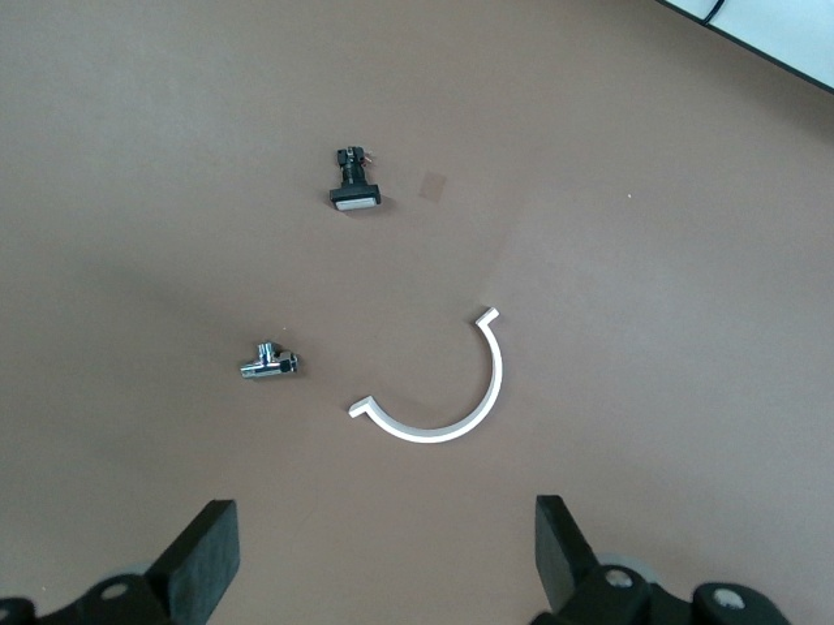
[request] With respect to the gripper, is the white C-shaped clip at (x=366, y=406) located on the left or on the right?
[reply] left
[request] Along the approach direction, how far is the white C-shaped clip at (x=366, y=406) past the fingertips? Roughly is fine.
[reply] 38 cm
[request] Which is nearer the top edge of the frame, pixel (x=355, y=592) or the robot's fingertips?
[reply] the robot's fingertips
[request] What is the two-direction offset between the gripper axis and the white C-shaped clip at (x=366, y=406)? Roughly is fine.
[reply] left by 5 cm, then down by 7 cm
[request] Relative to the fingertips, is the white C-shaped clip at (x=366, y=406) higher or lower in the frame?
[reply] higher
